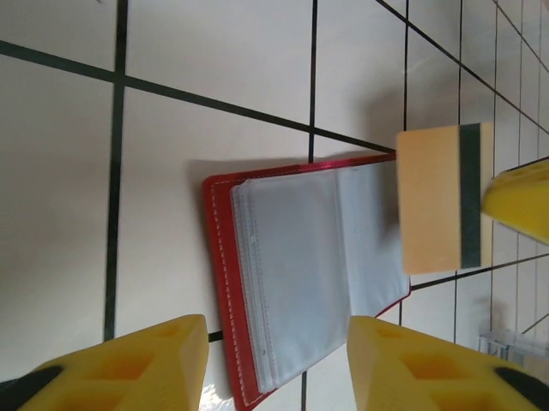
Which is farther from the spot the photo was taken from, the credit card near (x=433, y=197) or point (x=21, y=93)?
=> the credit card near (x=433, y=197)
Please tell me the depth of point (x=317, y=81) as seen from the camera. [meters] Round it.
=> 0.19 m
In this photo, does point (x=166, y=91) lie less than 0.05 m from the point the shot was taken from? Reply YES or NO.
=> NO
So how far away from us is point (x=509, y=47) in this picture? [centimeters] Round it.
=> 41 cm
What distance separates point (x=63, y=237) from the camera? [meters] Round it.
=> 0.11 m
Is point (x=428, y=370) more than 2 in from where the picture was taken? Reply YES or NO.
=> YES
